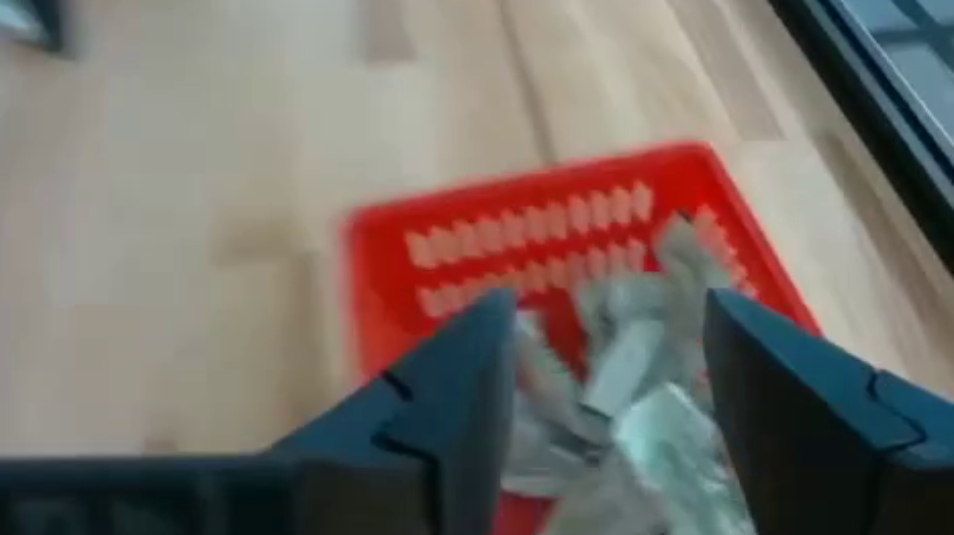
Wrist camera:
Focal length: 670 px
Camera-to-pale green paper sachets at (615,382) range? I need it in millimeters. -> 186mm.
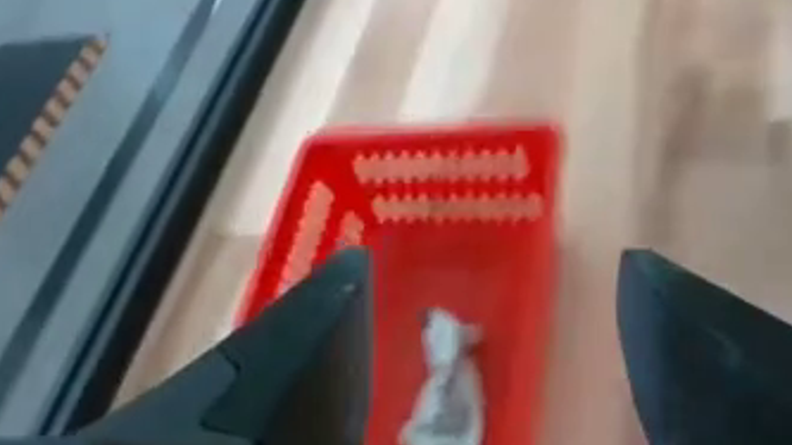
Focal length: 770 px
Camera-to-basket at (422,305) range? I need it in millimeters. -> 322mm.
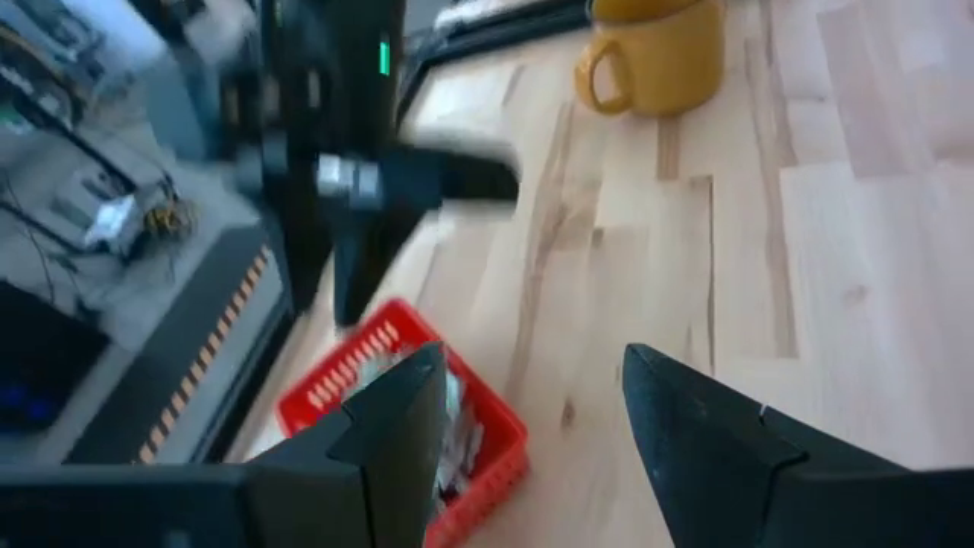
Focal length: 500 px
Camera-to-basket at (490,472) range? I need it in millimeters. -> 243mm.
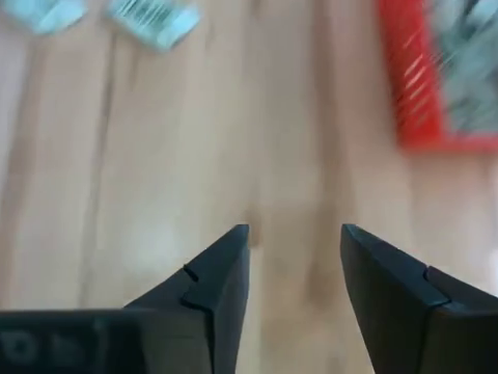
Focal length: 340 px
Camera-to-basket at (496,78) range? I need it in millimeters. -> 185mm.
